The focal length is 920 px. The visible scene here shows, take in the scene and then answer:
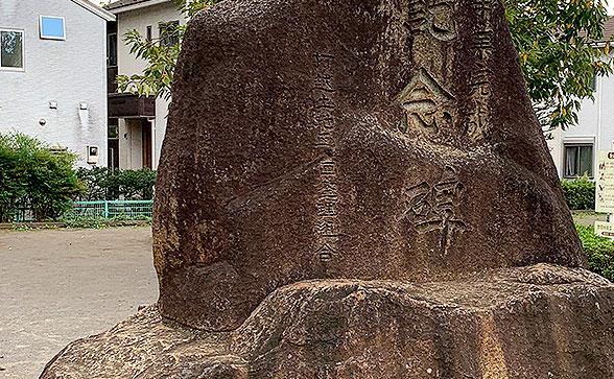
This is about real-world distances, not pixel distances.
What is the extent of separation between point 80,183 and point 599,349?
76.0 feet

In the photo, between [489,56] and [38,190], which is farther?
[38,190]

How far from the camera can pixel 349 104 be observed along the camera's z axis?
4496mm

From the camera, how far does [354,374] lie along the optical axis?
3.77 m

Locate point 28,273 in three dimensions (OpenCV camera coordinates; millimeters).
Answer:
(-4356, 1323, 14904)

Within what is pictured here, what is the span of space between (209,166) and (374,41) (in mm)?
1018

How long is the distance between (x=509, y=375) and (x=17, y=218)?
74.9 ft

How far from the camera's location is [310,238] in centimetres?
437

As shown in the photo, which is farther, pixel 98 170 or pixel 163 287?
pixel 98 170

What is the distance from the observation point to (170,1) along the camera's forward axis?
29.9 m

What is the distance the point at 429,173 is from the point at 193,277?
1240mm

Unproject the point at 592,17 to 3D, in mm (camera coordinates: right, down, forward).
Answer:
(3104, -1872, 9876)

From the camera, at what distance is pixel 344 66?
451cm

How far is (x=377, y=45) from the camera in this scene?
15.0ft

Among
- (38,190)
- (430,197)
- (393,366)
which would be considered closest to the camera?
(393,366)

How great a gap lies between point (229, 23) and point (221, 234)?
1006 millimetres

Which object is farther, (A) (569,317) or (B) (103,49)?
(B) (103,49)

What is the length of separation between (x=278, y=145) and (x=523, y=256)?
54.4 inches

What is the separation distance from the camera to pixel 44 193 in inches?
983

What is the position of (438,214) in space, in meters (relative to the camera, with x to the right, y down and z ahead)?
(0.64, 0.12, 4.49)

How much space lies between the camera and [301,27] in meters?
4.46

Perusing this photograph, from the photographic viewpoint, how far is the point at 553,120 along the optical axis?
1070 cm

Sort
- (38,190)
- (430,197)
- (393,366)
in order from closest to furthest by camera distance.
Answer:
(393,366)
(430,197)
(38,190)
